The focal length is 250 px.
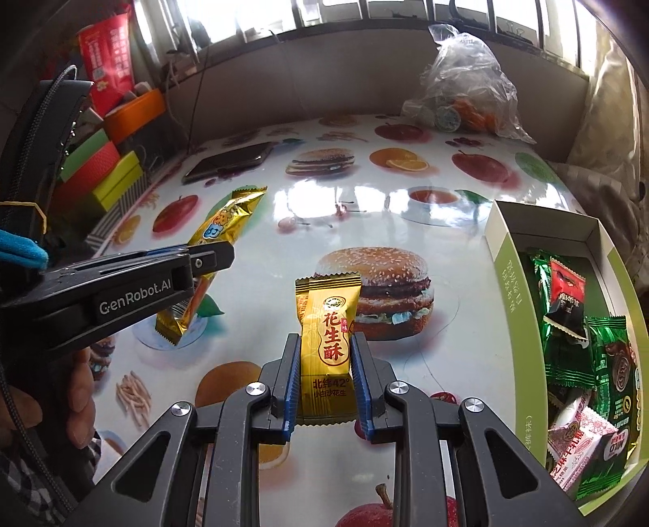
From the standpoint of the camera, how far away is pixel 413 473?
43 mm

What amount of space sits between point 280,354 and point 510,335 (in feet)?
0.53

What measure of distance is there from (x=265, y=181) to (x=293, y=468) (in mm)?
313

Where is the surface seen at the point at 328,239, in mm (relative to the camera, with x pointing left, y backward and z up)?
(-4, -219, 32)

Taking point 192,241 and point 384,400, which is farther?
point 192,241

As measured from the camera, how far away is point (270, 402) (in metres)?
0.07

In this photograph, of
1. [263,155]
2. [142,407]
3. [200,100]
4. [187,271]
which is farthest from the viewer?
[200,100]

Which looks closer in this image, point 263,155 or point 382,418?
point 382,418

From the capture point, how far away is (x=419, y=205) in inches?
8.95

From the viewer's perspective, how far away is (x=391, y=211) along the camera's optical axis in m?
0.23

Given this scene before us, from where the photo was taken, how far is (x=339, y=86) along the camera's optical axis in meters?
0.42

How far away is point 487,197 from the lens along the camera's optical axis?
8.69 inches

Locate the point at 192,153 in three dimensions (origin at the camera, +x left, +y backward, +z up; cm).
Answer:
(31.5, -48.9, 29.5)

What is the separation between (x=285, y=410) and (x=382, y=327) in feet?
0.34

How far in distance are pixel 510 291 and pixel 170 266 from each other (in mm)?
195

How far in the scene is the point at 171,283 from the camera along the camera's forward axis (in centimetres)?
8.0

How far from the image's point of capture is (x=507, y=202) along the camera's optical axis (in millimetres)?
158

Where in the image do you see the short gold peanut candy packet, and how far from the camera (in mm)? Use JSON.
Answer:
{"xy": [328, 344], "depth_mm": 112}
